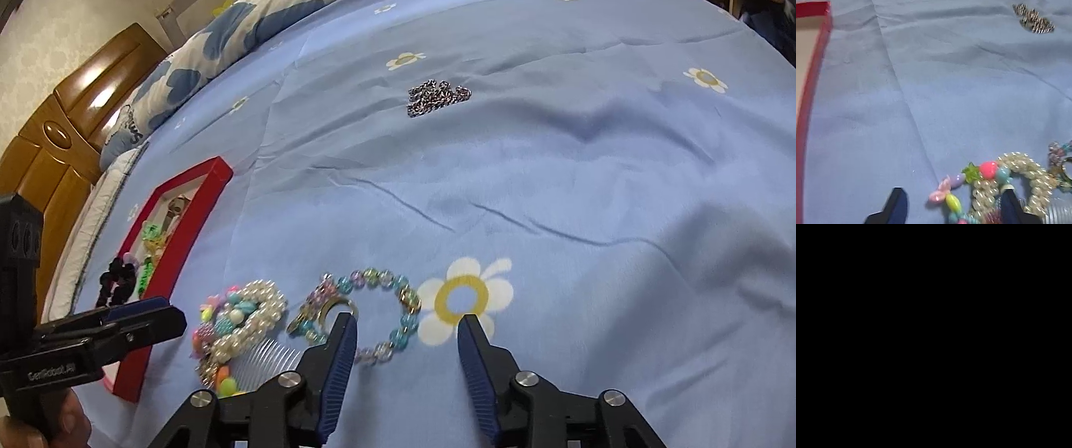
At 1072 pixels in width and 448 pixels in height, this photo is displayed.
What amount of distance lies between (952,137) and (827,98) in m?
0.100

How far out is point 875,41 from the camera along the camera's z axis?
7.97 inches

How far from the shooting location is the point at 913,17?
0.226 metres

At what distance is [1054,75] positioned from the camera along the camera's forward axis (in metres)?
0.222

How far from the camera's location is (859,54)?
19.2cm

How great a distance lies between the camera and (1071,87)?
0.713 feet

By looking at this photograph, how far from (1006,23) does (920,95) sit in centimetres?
15.0

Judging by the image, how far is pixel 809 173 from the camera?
0.136 metres

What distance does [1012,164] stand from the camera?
0.503 ft

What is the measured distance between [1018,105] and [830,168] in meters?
0.155

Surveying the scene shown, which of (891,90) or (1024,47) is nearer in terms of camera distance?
(891,90)

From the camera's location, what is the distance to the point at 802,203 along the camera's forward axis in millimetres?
125

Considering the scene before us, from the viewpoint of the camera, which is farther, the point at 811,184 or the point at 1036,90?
the point at 1036,90

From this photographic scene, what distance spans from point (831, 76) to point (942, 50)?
0.099 meters

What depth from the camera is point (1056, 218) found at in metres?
0.139

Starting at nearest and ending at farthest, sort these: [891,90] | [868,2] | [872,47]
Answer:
[891,90]
[872,47]
[868,2]

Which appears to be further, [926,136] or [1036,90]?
[1036,90]

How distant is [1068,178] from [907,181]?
12.7 centimetres

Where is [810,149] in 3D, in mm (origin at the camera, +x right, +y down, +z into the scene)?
(-85, 24, 145)

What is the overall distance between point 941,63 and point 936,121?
0.057 meters

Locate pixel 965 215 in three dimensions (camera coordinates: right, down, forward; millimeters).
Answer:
(18, 60, 127)

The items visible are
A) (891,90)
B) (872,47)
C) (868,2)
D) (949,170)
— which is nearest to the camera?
(949,170)

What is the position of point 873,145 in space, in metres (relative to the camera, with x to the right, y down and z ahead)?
(-0.041, 0.022, 0.154)
